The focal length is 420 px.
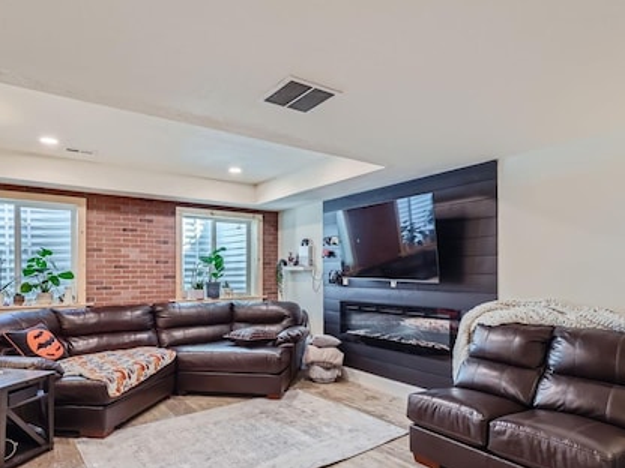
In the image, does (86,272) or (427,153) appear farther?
(86,272)

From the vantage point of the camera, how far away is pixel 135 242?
517 centimetres

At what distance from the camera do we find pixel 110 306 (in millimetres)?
4623

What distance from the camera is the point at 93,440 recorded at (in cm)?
304

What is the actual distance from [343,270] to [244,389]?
1746 mm

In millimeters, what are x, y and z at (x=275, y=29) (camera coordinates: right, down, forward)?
(-146, -790, 1699)

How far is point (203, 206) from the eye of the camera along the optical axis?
5777 mm

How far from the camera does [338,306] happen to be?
523 cm

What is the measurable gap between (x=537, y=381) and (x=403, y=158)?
194 cm

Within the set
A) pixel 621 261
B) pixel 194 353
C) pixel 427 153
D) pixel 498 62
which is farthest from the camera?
pixel 194 353

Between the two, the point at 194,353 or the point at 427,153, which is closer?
the point at 427,153

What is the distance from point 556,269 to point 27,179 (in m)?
4.86

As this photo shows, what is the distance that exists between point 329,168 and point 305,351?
7.11 feet

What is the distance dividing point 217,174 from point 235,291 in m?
1.81

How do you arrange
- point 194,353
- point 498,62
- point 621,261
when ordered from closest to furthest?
point 498,62 → point 621,261 → point 194,353

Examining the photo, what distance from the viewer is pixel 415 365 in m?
4.15

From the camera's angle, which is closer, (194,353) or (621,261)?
(621,261)

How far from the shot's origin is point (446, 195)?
4.03 m

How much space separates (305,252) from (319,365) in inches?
63.6

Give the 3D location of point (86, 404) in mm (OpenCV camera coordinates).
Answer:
(-1739, 1312, 3098)

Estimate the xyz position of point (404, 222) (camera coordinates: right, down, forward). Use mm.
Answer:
(872, -96, 4051)

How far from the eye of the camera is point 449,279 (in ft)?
12.9

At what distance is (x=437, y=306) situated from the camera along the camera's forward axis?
4.03 metres
